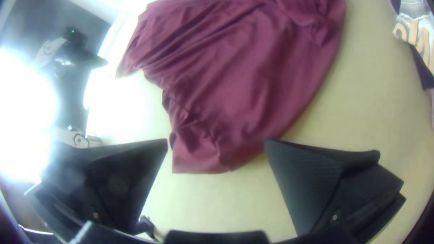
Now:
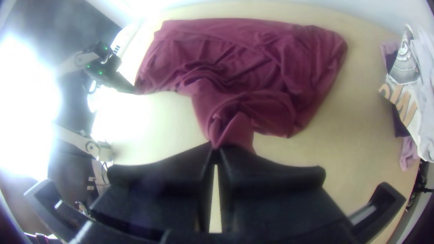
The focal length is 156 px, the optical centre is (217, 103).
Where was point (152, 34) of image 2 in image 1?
[137, 18]
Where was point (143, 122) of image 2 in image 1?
[127, 105]
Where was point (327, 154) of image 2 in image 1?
[354, 111]
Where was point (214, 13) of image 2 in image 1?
out of view
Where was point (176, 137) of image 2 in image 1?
[158, 114]
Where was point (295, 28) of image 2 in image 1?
out of view
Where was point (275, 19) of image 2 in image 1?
out of view
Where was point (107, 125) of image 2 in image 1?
[98, 119]
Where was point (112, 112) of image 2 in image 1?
[102, 104]
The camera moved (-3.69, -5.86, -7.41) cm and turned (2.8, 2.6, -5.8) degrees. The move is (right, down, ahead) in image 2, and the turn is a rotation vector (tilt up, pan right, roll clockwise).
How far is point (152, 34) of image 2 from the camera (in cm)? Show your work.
Same point in image 1: (137, 18)
Lens distortion: too large to triangulate
Depth: about 60.2 cm
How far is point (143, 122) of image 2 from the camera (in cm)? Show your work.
Same point in image 1: (127, 105)
Lens distortion: too large to triangulate
Depth: about 43.9 cm
